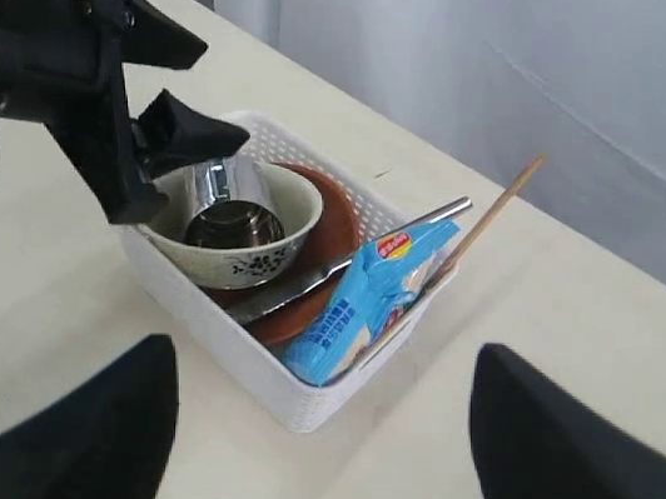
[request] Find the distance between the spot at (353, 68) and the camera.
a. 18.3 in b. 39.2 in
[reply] b. 39.2 in
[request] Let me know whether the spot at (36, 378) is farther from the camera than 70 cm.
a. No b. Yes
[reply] a. No
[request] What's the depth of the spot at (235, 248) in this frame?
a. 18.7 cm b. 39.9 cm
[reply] b. 39.9 cm
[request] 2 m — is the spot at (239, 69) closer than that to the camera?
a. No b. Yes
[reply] b. Yes
